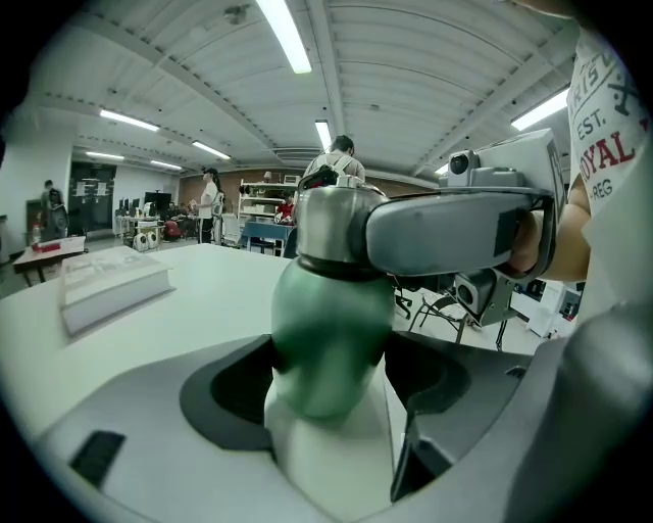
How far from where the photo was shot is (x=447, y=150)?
2.302 m

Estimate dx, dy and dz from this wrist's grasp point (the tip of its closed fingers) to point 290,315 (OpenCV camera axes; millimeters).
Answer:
(-29, -22, -26)

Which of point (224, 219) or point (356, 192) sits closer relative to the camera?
point (356, 192)

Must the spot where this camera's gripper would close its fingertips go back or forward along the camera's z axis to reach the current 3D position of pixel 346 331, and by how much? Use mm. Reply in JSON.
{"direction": "back", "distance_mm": 31}

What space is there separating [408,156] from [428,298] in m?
3.548

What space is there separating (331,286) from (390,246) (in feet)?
0.139

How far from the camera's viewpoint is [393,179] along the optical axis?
377.7 centimetres

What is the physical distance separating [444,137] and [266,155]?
461.9cm

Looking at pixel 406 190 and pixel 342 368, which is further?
pixel 406 190

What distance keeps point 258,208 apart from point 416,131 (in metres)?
4.241

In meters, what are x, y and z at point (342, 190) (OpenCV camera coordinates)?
(0.007, -0.034, 0.071)

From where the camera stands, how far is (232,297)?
214 mm

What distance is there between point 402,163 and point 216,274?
15.333 ft

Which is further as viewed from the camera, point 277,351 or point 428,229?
point 277,351

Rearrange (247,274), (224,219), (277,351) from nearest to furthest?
(277,351), (247,274), (224,219)

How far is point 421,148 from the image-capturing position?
2.564m

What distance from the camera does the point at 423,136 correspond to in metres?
2.158

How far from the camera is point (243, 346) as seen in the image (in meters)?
0.082

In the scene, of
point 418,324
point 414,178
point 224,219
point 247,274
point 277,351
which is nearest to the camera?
point 277,351

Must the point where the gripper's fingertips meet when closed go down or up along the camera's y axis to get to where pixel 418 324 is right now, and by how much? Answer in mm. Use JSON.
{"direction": "down", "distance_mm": 658}

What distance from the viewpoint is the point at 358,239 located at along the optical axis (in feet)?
0.244

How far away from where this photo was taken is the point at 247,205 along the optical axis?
4.187 metres

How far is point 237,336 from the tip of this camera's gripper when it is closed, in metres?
0.116

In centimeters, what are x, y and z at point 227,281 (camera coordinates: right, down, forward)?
(-19.1, 4.1, 26.1)

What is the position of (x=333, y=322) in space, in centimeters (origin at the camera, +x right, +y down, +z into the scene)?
(0.3, 3.3, 7.8)

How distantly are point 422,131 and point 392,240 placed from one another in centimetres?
348.5

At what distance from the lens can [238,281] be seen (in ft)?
0.889
